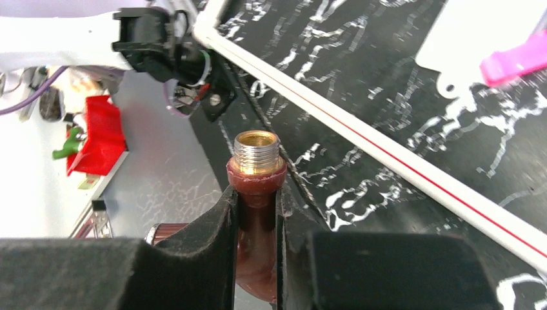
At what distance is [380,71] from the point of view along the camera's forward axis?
0.30 m

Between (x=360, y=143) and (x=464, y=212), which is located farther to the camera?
(x=360, y=143)

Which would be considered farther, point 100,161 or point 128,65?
point 100,161

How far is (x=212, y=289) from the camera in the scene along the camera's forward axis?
0.08m

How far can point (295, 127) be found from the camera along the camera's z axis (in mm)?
367

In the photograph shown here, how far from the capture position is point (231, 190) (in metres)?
0.13

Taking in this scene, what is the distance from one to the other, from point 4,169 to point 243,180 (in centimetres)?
166.3

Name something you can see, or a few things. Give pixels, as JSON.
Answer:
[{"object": "dark brown water faucet", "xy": [257, 223]}]

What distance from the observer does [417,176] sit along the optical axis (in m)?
0.25

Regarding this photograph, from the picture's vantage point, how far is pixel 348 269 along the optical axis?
0.107 ft

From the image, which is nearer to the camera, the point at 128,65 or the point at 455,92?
the point at 455,92

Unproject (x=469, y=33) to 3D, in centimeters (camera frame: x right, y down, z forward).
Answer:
(18.0, -11.4, 25.4)

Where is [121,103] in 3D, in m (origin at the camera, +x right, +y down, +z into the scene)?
(-0.380, -0.135, 0.693)

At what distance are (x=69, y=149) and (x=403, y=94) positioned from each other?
665mm

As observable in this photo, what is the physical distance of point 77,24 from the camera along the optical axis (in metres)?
0.37

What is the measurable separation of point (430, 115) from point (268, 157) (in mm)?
220

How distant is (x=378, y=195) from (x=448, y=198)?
69 mm

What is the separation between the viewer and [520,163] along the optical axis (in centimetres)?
22.7
